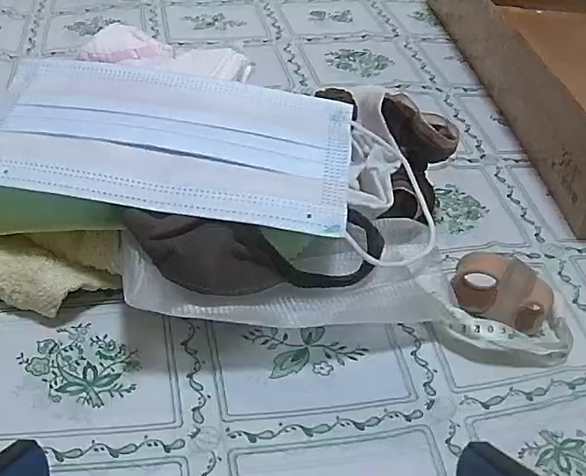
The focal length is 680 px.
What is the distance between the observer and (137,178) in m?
0.29

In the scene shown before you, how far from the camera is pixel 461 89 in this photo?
0.49 m

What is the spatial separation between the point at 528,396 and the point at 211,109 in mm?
200

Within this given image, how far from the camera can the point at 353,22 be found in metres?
0.57

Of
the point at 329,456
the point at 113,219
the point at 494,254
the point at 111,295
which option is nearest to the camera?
the point at 329,456

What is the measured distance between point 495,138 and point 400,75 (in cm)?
9.4

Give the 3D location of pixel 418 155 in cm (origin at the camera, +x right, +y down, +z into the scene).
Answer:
(6.5, -4.3, 35.0)

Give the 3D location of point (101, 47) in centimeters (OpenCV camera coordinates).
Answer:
(-13.3, -13.5, 45.4)

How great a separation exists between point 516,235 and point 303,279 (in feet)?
0.48

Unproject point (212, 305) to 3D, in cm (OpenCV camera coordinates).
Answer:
(-3.2, 2.7, 27.2)

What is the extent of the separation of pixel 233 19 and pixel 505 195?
0.29 meters

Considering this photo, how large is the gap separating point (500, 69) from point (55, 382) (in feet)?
1.20

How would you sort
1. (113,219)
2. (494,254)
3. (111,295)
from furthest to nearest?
(494,254)
(111,295)
(113,219)

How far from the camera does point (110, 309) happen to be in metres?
0.31

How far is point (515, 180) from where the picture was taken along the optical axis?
415mm

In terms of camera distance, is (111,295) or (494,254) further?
(494,254)

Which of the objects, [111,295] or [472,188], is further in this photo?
[472,188]

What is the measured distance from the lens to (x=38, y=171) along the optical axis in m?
0.28

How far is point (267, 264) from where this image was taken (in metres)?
0.29

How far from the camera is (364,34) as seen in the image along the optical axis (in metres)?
0.55

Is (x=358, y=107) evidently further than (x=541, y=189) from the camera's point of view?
No

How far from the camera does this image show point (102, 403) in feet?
0.88

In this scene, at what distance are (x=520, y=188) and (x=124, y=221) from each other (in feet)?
0.82
